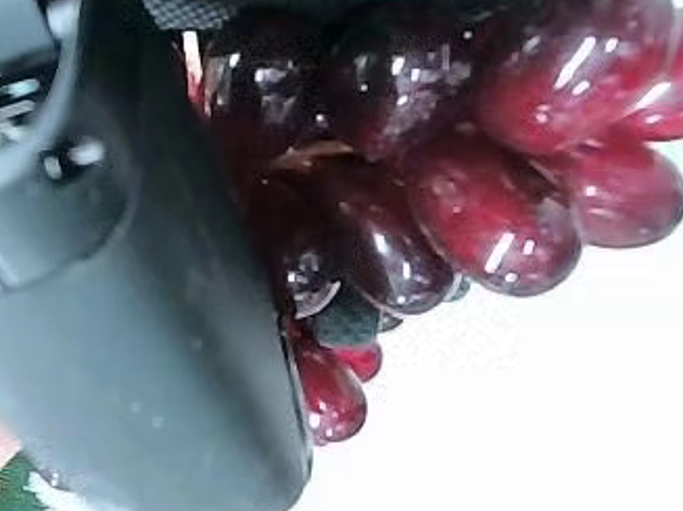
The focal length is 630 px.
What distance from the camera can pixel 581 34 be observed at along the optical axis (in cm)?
8.9

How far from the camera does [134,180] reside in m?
0.058

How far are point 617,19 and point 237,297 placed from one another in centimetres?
6.4

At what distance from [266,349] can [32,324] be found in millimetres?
39

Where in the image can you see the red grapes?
(485, 151)

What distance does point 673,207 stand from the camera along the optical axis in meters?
0.115

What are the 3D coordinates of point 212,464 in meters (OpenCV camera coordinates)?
(-0.018, 0.029, 0.087)

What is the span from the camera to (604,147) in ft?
0.336

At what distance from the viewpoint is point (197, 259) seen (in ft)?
0.234

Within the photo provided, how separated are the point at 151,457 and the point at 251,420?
15mm

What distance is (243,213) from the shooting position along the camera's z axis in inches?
3.55

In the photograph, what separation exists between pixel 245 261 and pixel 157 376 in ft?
0.070

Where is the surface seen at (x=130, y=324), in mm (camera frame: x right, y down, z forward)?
(-22, 7, 64)

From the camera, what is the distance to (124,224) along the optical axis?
5.8 centimetres

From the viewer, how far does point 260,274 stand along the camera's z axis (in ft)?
0.301
